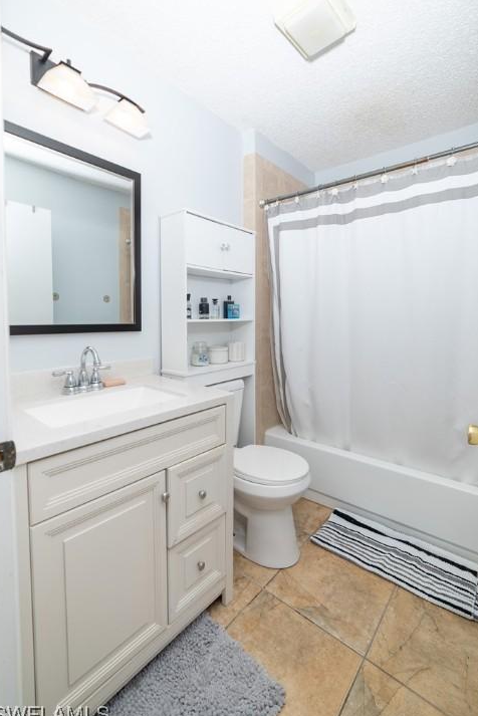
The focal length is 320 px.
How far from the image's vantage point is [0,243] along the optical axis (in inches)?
21.8

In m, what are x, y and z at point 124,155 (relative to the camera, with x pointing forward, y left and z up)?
(1.50, 0.53, 0.95)

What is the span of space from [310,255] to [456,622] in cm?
191

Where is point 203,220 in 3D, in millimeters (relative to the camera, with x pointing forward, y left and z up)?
(1683, 184, 720)

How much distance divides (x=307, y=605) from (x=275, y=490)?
0.46m

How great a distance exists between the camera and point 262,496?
1479 mm

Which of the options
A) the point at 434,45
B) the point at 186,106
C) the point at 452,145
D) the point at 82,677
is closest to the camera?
the point at 82,677

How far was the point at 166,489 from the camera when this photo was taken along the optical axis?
107 cm

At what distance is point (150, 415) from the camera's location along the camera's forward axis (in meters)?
0.99

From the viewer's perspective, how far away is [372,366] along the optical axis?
1899 mm

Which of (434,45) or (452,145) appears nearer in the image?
(434,45)

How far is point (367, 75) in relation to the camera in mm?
1606

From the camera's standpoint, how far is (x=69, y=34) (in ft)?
4.23

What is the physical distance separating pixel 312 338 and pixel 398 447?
2.64ft

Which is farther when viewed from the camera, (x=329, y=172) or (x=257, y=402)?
(x=329, y=172)

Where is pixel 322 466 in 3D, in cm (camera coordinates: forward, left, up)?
(206, -53, -68)

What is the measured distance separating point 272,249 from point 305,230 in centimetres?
25

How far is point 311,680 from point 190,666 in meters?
0.40

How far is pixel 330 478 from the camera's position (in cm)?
203

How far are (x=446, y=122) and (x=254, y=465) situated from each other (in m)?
2.38

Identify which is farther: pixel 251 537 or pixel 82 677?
pixel 251 537

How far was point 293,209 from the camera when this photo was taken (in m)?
2.07

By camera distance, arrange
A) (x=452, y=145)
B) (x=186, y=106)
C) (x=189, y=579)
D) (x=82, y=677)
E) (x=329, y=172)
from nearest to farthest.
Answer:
(x=82, y=677), (x=189, y=579), (x=186, y=106), (x=452, y=145), (x=329, y=172)
